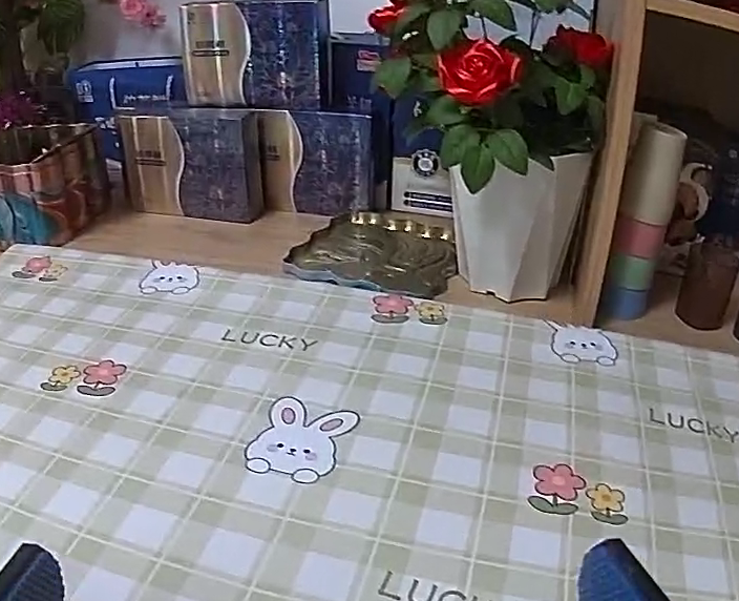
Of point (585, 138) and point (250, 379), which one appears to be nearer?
point (250, 379)

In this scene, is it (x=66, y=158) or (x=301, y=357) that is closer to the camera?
(x=301, y=357)

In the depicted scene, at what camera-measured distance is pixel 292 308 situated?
679 millimetres

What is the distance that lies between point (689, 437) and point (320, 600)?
356mm

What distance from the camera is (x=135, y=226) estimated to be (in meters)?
0.948

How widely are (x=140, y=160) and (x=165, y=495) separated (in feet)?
2.192

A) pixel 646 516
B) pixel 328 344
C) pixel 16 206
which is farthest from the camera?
pixel 16 206

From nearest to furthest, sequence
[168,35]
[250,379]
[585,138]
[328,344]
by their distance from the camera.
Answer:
[250,379] → [328,344] → [585,138] → [168,35]

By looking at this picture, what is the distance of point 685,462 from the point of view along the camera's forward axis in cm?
49.0

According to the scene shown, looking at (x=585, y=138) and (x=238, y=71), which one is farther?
(x=238, y=71)

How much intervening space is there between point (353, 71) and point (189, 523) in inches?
27.66

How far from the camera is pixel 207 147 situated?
2.985ft

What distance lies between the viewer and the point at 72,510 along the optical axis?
1.369ft

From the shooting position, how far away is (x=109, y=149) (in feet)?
3.298

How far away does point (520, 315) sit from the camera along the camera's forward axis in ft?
2.234

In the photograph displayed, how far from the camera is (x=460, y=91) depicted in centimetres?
57.8

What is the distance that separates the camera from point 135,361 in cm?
58.5

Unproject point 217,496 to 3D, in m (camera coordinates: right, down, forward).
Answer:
(-0.109, 0.140, 0.442)

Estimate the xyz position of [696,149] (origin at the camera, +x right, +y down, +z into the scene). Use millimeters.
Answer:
(439, -211, 776)

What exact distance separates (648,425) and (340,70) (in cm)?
65.3

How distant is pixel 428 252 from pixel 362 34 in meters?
0.384

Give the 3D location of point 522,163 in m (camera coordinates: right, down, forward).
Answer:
(0.146, -0.132, 0.597)

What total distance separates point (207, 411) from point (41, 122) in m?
0.801
